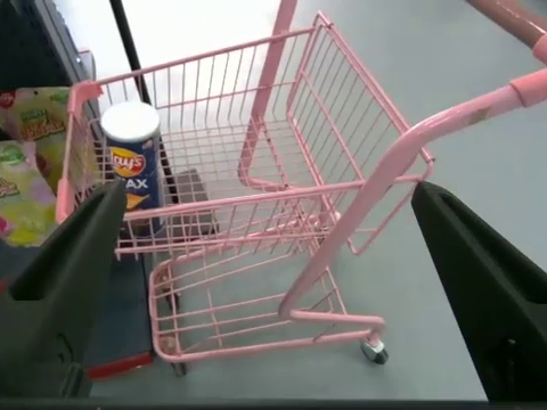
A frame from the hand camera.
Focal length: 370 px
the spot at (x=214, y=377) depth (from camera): 105.5 centimeters
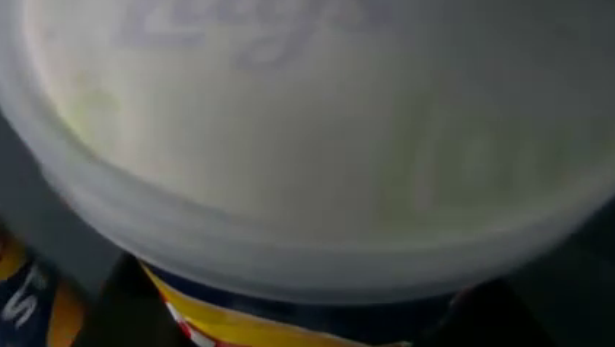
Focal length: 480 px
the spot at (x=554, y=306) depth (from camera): 31.3 centimeters
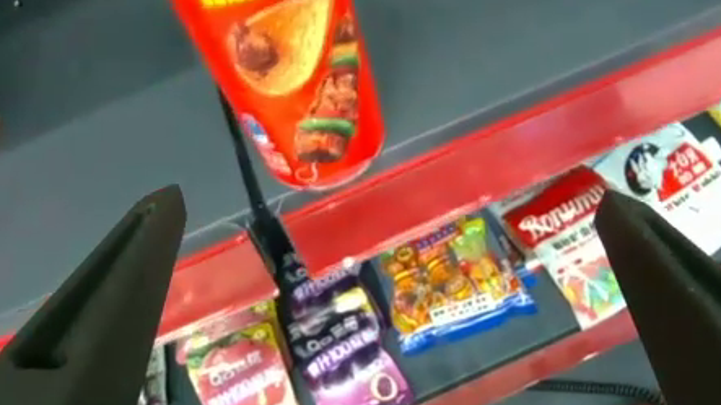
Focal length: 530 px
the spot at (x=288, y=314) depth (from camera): 67.3 centimeters
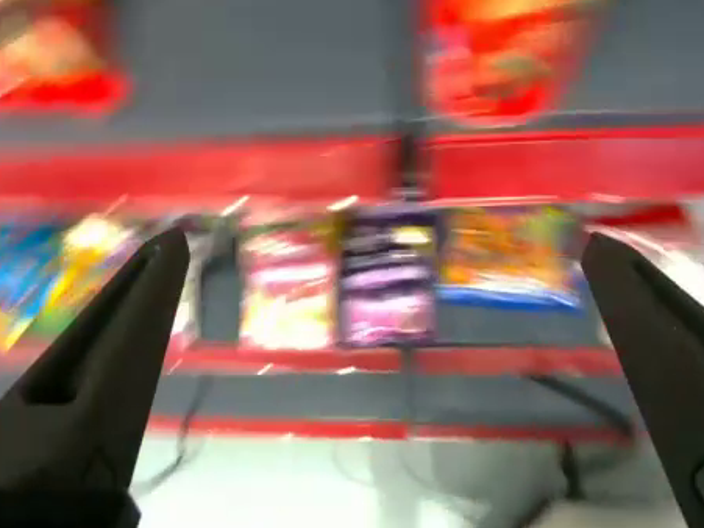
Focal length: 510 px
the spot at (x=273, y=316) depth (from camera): 65.2 centimeters
